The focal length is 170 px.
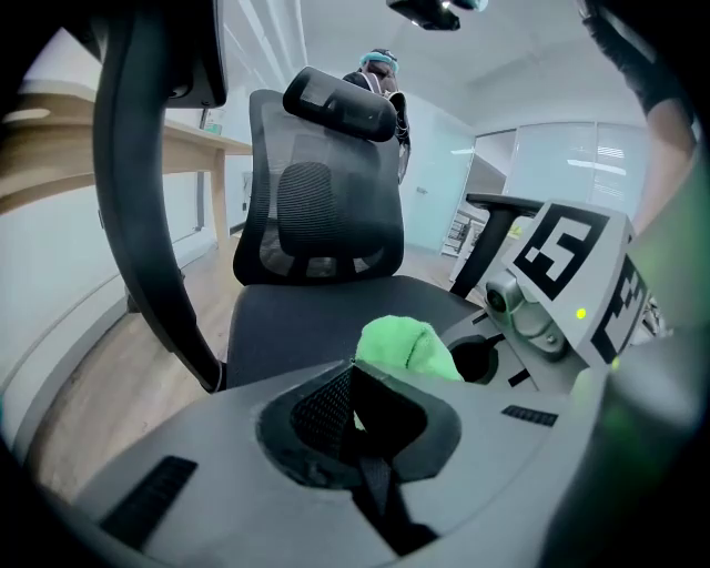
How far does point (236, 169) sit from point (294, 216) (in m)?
1.866

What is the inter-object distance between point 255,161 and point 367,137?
1.189 ft

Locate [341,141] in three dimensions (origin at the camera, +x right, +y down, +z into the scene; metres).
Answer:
(-0.034, -0.411, 0.406)

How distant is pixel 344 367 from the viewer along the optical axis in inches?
3.65

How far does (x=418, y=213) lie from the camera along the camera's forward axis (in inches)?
101.15

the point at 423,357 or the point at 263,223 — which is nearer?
the point at 423,357

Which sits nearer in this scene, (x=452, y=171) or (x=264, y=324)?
(x=264, y=324)

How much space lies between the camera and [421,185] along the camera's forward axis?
234.8 centimetres

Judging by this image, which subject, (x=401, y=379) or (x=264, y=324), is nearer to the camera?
(x=401, y=379)

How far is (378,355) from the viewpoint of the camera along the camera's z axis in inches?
3.81

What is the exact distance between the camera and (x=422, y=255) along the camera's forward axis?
2.729 meters

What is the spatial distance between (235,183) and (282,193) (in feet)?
5.989

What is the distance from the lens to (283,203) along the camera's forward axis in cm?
33.1

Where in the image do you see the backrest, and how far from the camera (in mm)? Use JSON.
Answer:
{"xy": [323, 212], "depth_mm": 386}

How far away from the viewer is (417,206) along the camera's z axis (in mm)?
2512

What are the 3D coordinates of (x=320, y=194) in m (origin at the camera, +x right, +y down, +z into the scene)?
(-0.080, -0.211, 0.376)

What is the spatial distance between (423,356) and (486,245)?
0.399 meters

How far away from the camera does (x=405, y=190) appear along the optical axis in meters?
2.370
